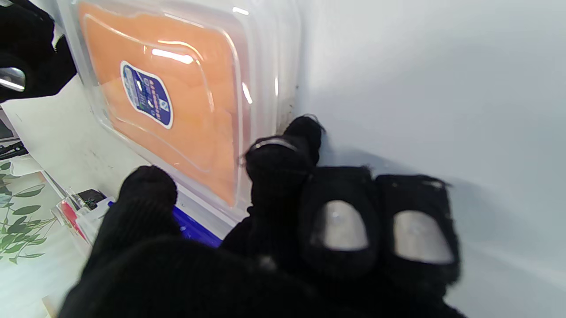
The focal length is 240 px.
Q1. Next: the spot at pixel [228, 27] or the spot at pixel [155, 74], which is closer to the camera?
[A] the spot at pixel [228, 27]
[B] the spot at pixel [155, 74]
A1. A

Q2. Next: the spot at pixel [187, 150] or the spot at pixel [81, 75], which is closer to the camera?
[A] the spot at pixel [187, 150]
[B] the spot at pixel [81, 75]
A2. A

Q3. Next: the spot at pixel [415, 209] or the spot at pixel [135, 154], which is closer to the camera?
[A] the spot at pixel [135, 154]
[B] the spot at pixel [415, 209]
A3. B

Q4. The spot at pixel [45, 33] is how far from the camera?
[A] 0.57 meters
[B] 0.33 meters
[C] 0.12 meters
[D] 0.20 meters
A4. D

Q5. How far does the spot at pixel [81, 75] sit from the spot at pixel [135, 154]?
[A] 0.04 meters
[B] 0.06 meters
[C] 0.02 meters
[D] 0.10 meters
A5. D

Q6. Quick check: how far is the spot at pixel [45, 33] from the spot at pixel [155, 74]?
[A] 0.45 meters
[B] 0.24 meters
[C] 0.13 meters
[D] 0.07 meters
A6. C

